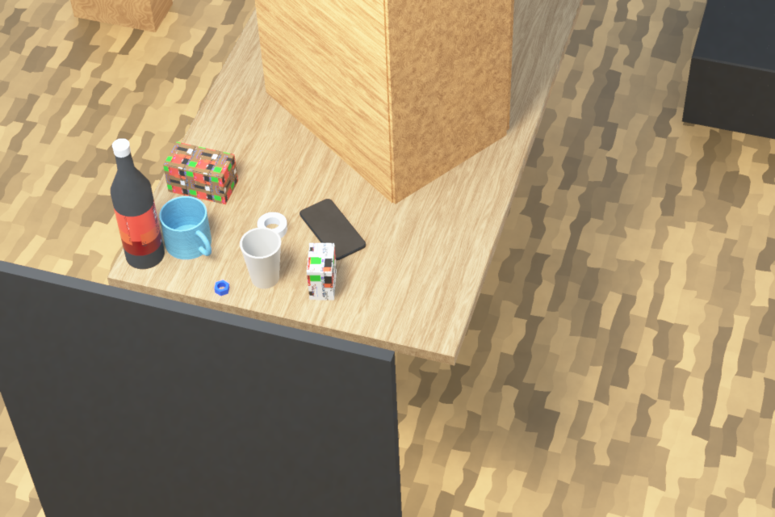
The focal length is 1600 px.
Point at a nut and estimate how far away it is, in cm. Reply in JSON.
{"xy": [219, 285], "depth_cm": 304.5}
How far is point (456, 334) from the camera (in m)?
2.96
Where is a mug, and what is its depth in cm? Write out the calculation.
Pixel: (186, 228)
Opposite edges: (179, 197), (192, 258)
Size in the image = √((192 − 179)² + (258 − 197)²) = 62 px
Actual size ≈ 12.1 cm
Distance = focal length × actual size ÷ size in the image = 1600 × 12.1 ÷ 62 = 312.3 cm
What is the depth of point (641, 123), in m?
4.23
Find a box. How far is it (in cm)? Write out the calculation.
Pixel: (201, 173)
Opposite edges: (163, 164), (237, 181)
Size in the image = √((237 − 163)² + (181 − 164)²) = 76 px
Actual size ≈ 15.1 cm
Distance = focal length × actual size ÷ size in the image = 1600 × 15.1 ÷ 76 = 317.9 cm
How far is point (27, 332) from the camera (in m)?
2.58
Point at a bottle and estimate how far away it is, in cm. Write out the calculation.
Pixel: (136, 212)
Opposite edges: (113, 208), (153, 199)
Size in the image = √((153 − 113)² + (208 − 199)²) = 41 px
Actual size ≈ 7.6 cm
Distance = focal length × actual size ÷ size in the image = 1600 × 7.6 ÷ 41 = 296.6 cm
